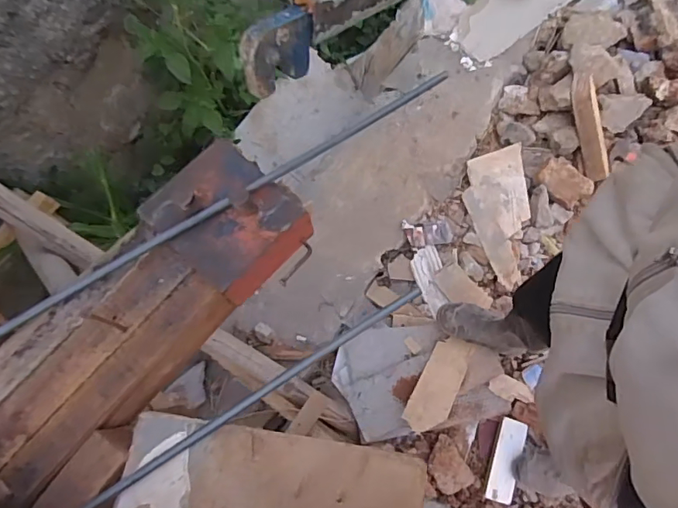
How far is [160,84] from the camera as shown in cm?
164.5

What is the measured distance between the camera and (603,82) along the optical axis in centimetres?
139.2

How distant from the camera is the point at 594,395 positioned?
412 millimetres

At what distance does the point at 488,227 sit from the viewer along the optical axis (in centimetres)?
140.2

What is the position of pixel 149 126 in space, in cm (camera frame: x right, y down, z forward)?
(-62.3, -42.3, 173.8)

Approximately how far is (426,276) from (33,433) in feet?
3.654

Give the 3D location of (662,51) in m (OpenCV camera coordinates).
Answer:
(0.941, -0.590, 1.398)

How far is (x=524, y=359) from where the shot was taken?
1303mm

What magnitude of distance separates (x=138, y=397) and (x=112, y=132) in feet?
5.012

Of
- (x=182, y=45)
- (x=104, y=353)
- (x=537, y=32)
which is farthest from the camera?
(x=537, y=32)

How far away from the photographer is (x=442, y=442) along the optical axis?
125.8cm

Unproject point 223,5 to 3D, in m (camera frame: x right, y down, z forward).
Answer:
(-0.365, -0.795, 1.655)

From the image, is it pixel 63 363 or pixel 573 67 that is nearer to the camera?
pixel 63 363

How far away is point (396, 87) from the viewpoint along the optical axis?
1561 millimetres

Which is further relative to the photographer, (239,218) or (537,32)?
(537,32)

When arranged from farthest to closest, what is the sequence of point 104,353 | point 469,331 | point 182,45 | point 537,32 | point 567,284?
point 537,32 > point 182,45 > point 469,331 > point 567,284 > point 104,353

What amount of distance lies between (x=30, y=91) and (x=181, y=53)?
1.360 feet

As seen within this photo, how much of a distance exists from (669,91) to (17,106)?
1831 mm

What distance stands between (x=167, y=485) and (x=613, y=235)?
40.8 centimetres

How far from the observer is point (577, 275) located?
1.480 ft

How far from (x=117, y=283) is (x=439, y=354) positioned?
101.7 centimetres

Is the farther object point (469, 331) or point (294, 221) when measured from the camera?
point (469, 331)

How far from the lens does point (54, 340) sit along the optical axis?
0.389 metres
